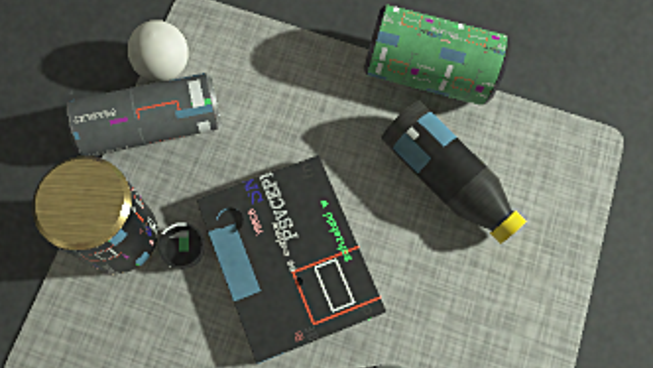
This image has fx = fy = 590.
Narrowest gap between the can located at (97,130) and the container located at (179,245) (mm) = 80
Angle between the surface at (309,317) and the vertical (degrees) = 90
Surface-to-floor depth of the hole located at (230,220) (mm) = 5
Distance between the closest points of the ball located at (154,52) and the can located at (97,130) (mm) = 7
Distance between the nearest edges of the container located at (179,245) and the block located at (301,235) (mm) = 6
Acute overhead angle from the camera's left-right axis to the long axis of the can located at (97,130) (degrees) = 14
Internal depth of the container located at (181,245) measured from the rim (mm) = 14
